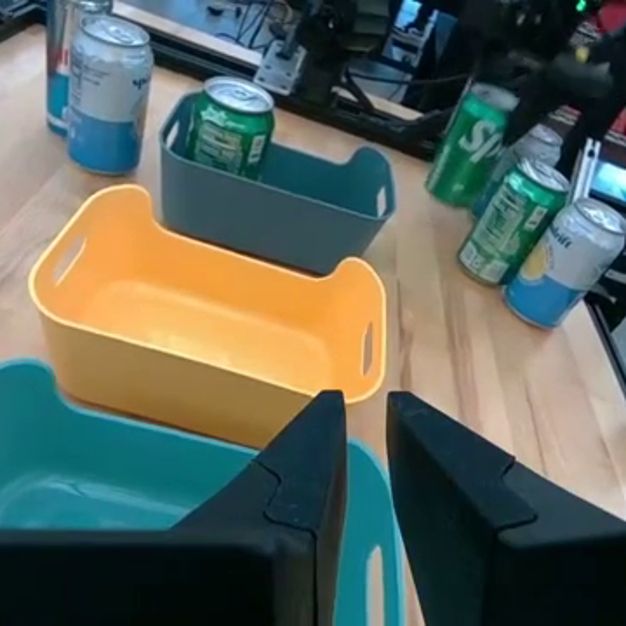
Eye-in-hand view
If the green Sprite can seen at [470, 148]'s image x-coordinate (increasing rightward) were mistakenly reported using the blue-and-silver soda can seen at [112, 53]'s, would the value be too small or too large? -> too small
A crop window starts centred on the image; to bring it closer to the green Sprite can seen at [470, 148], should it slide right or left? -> right
